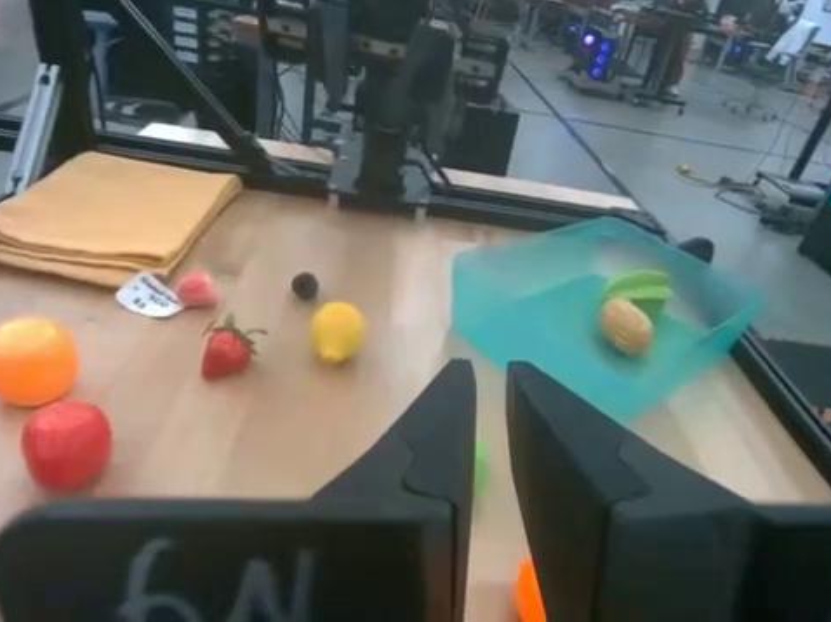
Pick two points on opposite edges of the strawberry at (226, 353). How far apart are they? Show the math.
Real size ≈ 3.9 cm
Opposite edges: (215, 380), (238, 329)
Apparent size = √((238 − 215)² + (380 − 329)²) = 56 px
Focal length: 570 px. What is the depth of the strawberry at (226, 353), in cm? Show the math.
Distance = focal length × real size / apparent size = 570 × 3.9 / 56 = 39.7 cm
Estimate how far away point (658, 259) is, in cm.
61.2
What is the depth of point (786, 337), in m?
2.238
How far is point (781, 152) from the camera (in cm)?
391.5
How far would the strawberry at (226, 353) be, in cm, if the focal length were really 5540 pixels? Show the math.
Distance = focal length × real size / apparent size = 5540 × 3.9 / 56 = 385.8 cm
